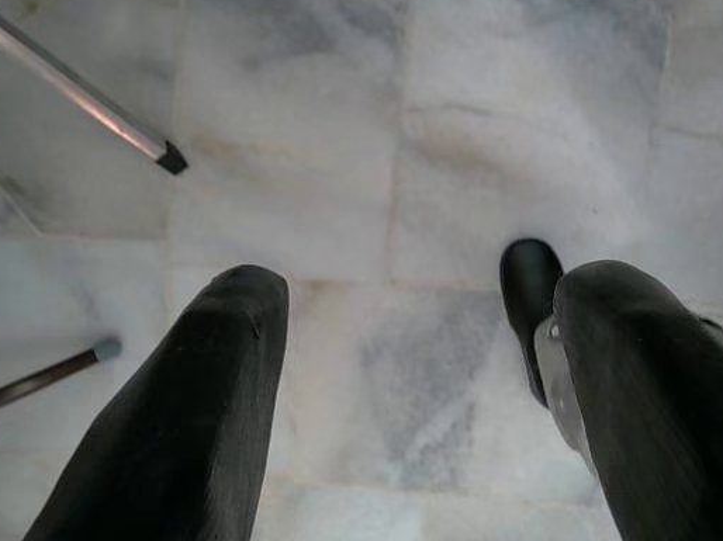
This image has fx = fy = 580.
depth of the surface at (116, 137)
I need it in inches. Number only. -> 27.2
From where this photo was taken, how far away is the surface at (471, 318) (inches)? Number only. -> 25.6
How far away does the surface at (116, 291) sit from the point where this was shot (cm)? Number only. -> 71.6
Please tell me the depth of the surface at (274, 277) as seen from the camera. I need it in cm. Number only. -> 9.7
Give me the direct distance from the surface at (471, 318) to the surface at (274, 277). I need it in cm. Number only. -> 57.2
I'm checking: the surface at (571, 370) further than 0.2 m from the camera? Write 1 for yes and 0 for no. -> 0
